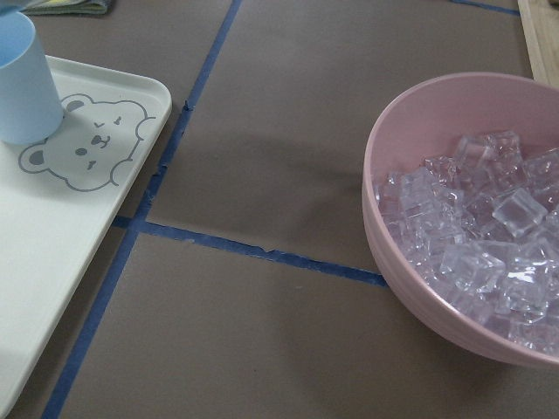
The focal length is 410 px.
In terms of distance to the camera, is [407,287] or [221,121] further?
[221,121]

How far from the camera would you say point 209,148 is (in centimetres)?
35.7

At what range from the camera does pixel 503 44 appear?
46.5 centimetres

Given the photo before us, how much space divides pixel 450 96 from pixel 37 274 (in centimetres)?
31.9

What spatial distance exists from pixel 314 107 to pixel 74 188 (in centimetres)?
22.3

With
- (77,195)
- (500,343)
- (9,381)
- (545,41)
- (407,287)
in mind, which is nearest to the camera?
(500,343)

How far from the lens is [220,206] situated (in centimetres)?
32.7

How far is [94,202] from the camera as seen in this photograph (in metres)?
0.318

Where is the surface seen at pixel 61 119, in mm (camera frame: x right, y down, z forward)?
(-191, -81, 355)

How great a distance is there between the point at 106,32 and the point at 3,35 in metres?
0.123

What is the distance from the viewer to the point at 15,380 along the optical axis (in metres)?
0.248

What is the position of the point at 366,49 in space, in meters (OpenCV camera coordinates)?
(0.094, -0.178, 0.443)

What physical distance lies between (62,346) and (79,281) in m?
0.043

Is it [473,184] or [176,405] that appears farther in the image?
[473,184]

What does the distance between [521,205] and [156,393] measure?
0.269 meters

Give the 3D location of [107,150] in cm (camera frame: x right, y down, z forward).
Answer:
(-14.6, -5.2, 34.6)

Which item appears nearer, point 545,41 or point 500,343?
point 500,343

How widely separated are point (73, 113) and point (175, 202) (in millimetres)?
136

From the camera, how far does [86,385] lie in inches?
9.94

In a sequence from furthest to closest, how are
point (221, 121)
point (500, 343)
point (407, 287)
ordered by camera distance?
point (221, 121), point (407, 287), point (500, 343)

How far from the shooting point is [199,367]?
0.263 metres

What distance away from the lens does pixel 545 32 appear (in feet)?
1.500

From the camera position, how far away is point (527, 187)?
290 mm
